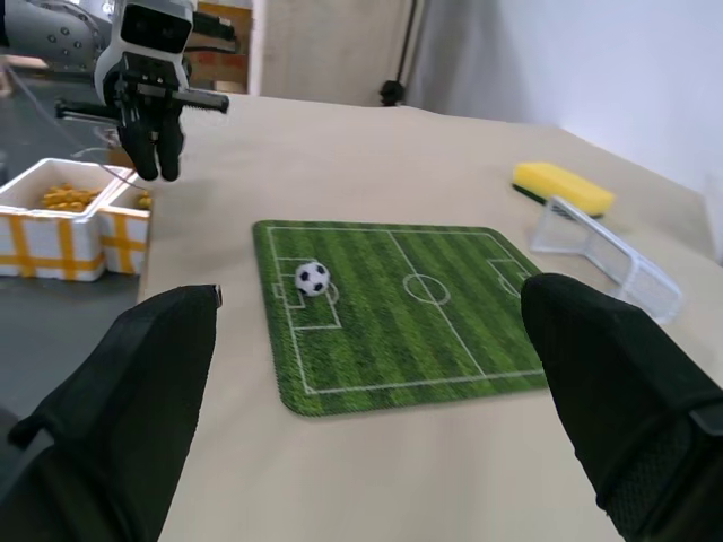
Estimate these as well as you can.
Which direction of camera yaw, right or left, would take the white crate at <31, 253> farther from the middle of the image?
right

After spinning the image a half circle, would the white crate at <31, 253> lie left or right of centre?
right

